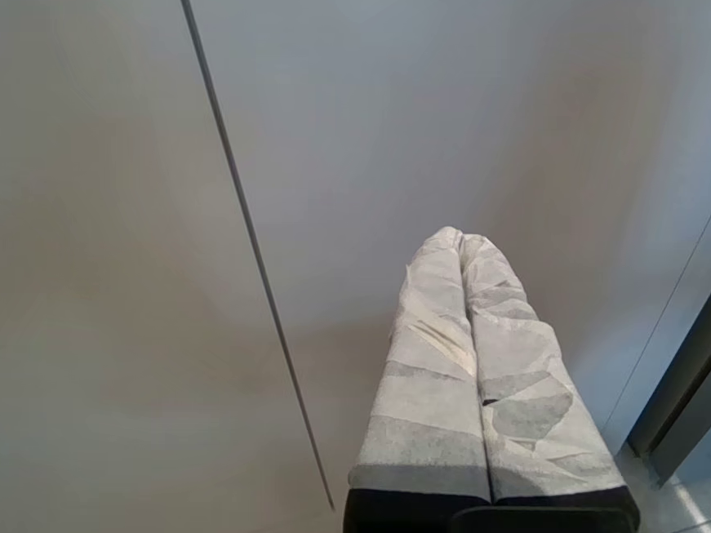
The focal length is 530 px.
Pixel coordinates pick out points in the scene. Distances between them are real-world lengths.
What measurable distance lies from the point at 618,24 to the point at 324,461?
602 millimetres

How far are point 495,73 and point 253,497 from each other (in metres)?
0.631

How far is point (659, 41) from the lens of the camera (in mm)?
386

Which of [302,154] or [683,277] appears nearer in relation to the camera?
[302,154]

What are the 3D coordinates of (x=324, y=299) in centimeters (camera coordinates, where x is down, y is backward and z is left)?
(3.0, -50.0, 2.8)

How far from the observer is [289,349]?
1.770 feet

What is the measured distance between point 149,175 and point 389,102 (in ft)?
0.567

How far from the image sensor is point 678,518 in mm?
865

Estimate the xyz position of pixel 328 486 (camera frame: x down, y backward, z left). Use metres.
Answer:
(0.320, -0.771, 0.038)

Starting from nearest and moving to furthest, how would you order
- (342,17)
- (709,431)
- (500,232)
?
1. (342,17)
2. (500,232)
3. (709,431)

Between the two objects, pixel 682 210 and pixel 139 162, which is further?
pixel 682 210

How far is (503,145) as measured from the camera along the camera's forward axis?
41.9 centimetres

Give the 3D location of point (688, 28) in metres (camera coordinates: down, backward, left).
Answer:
(-0.183, -0.383, -0.255)

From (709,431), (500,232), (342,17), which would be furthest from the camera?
(709,431)

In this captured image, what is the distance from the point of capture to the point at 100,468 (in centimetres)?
60.8

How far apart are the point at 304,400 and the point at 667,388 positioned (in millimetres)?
599

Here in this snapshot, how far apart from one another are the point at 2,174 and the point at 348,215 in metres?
0.231

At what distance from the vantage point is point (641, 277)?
0.590 metres

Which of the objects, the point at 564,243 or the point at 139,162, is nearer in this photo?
the point at 139,162

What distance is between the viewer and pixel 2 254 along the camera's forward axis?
0.402 meters

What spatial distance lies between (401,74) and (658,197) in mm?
310

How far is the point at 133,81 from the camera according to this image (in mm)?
337

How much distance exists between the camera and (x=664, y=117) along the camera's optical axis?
1.429 ft
